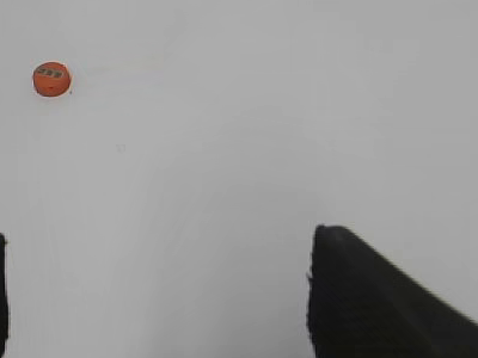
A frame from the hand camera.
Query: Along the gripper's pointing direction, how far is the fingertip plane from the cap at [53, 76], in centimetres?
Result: Roughly 36 centimetres ahead of the tips.
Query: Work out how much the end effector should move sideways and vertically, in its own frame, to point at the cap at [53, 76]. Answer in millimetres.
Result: Shift 80 millimetres left and 67 millimetres down.
